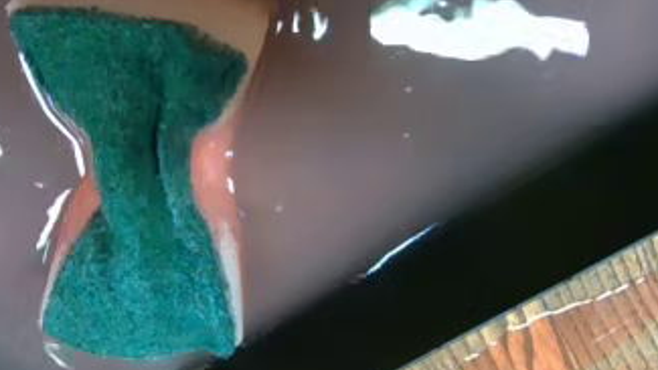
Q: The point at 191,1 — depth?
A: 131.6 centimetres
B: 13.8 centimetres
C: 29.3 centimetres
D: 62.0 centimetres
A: B
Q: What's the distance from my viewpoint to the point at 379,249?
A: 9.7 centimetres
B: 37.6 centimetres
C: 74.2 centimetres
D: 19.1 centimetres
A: D
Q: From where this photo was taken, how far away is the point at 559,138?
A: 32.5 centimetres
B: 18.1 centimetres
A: B
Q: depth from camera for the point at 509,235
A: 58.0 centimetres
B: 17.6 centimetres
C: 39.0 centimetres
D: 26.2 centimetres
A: B
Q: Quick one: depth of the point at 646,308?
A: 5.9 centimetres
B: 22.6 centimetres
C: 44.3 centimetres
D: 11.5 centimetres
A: B
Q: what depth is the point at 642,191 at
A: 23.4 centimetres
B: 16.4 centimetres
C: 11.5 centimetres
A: B
